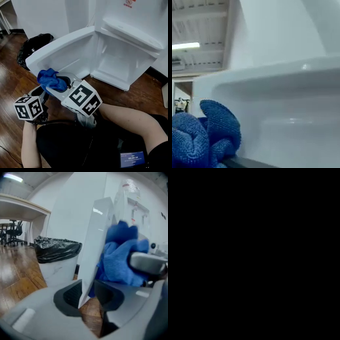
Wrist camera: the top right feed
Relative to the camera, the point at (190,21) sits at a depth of 251 cm.
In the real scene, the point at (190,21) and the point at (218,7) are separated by 84 cm, point to point.
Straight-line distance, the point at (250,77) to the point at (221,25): 345 cm.
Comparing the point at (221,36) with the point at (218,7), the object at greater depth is the point at (221,36).
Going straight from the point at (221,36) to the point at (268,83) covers 381 cm.
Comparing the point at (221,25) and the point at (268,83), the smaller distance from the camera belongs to the point at (268,83).
